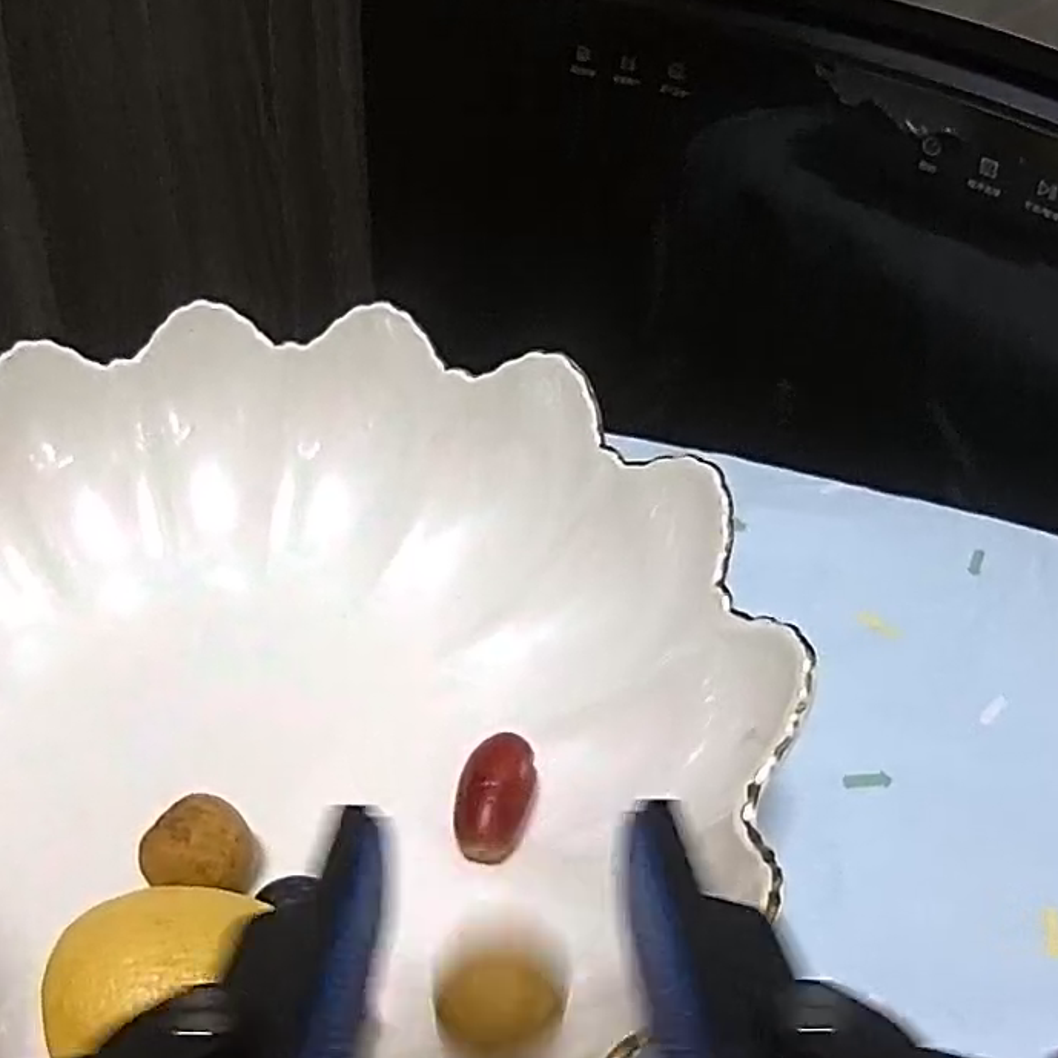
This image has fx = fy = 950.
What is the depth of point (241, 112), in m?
0.533
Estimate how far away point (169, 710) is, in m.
0.261
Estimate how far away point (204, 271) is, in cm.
57.8
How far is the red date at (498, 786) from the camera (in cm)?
23.1
